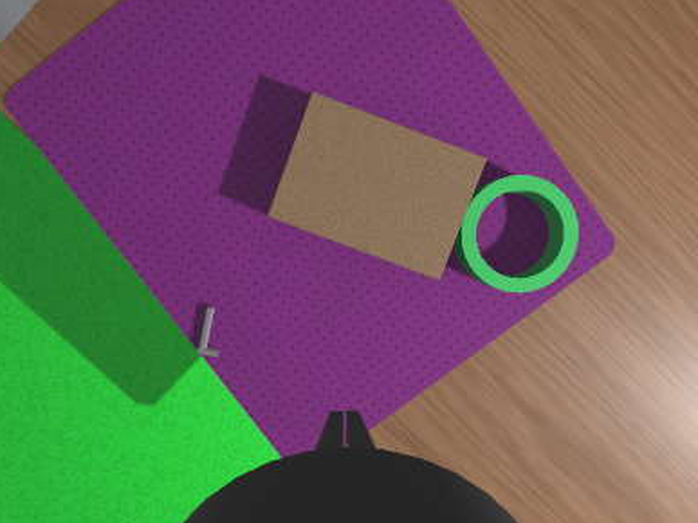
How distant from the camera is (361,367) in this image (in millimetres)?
378

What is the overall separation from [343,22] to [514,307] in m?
0.301

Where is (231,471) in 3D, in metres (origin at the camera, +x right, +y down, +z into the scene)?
(-0.373, 0.667, 1.280)

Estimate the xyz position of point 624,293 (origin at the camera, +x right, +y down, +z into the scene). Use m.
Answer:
(0.257, 0.029, 0.383)

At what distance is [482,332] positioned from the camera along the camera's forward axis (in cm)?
38.0

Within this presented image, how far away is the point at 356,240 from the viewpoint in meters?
0.343

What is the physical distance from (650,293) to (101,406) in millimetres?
1431

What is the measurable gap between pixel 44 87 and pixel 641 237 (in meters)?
0.558

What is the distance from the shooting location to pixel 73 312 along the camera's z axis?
4.012ft

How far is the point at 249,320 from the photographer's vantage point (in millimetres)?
371

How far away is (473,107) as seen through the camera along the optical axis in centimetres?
36.3

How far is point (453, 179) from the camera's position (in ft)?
1.121

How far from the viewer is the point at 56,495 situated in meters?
1.265

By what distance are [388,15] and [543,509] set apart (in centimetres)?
48.4
